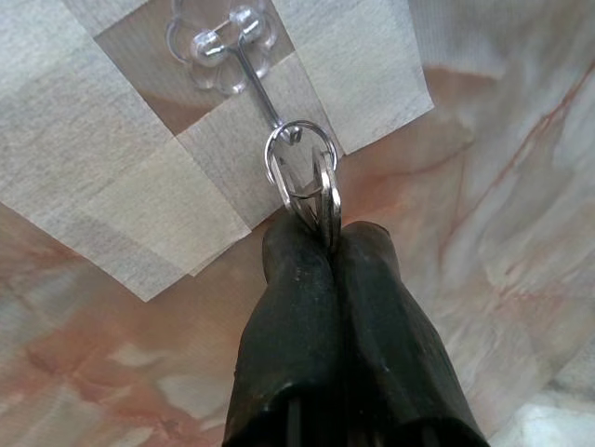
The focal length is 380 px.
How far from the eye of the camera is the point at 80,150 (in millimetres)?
77

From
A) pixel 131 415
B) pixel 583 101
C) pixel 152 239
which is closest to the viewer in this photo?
pixel 152 239

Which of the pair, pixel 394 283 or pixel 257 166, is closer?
pixel 394 283

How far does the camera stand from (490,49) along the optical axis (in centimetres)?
11.7

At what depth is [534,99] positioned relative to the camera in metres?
0.143

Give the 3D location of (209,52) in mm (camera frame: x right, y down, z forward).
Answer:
(-19, -36, 79)

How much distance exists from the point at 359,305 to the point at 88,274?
0.224 feet

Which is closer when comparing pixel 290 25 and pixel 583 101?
pixel 290 25

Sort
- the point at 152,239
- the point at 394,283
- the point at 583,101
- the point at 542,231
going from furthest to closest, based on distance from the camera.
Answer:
1. the point at 542,231
2. the point at 583,101
3. the point at 152,239
4. the point at 394,283

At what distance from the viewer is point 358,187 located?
0.392 feet

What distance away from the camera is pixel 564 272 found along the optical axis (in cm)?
29.6

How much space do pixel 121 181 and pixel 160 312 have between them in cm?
4.3

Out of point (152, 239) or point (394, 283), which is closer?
point (394, 283)

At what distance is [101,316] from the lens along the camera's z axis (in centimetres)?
10.0

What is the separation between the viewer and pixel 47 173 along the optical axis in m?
0.076

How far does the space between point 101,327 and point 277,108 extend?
76mm

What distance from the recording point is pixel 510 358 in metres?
0.357

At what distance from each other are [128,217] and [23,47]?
3.9 cm

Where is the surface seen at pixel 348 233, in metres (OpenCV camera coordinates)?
(0.013, 0.003, 0.099)

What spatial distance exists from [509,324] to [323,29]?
0.938 ft

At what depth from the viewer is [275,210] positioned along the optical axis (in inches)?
4.26

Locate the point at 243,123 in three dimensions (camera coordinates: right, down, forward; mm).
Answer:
(-13, -24, 90)
